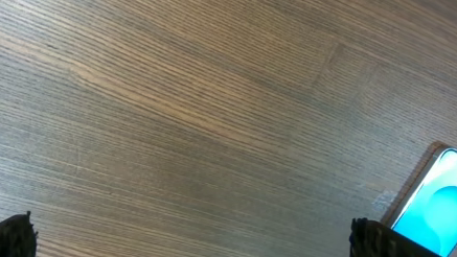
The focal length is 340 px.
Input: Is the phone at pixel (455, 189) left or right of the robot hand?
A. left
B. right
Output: B. right
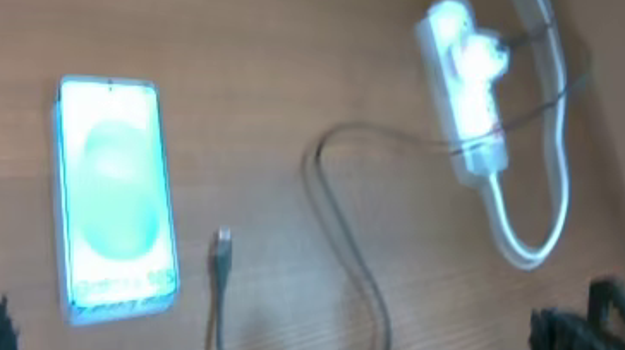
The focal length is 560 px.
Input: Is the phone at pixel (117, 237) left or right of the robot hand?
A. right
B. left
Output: B. left
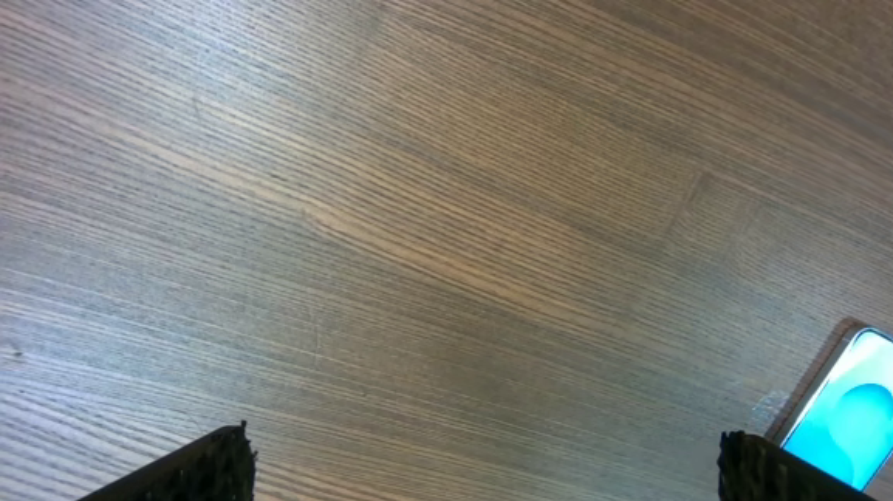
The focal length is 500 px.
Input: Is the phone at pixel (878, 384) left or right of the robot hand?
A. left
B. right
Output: B. right
